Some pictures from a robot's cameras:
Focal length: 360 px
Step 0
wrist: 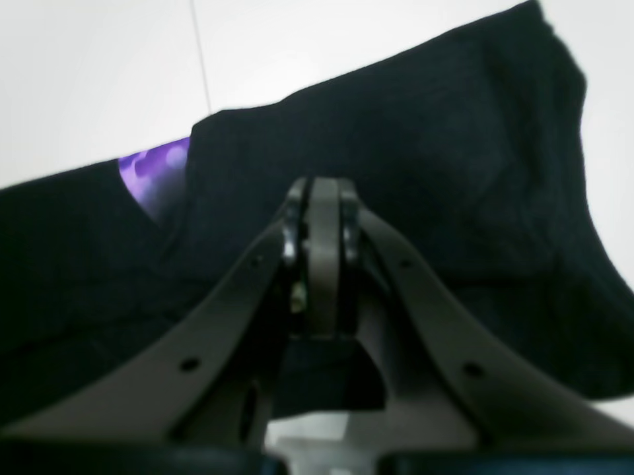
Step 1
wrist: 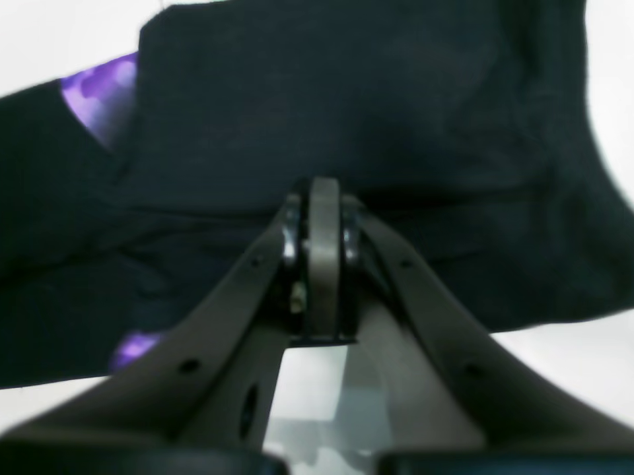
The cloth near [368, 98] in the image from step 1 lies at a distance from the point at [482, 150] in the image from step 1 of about 5.6 cm.
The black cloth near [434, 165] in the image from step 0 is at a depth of 19.0 cm.
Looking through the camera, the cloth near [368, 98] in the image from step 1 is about 16.4 cm away.
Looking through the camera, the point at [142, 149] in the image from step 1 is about 17.7 cm away.
